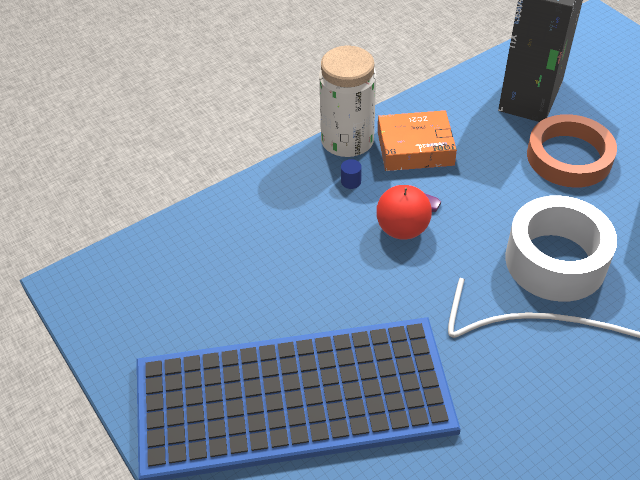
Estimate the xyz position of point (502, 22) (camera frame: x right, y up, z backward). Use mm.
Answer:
(540, 643, -2511)

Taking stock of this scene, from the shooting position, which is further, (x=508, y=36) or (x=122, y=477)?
(x=508, y=36)

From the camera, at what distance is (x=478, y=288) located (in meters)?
0.917

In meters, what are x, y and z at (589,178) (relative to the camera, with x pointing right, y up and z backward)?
(0.317, 0.072, -1.000)

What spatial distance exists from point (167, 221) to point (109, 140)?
1.310m

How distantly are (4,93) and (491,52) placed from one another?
162.7cm

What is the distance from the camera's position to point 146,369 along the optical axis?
2.762 feet

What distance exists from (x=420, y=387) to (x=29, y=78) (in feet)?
6.279

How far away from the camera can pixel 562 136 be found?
1066 mm

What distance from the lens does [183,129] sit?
2244 millimetres

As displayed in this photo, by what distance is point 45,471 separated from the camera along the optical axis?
1631 mm

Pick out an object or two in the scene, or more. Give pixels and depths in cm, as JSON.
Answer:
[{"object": "keyboard", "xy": [290, 399], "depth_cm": 81.7}]

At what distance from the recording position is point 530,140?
1028mm

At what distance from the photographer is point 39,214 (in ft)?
6.760

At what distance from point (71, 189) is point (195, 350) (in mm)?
1367

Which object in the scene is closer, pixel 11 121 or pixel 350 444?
pixel 350 444

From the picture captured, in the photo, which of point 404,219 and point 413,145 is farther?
point 413,145

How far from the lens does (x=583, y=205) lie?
92.7 centimetres
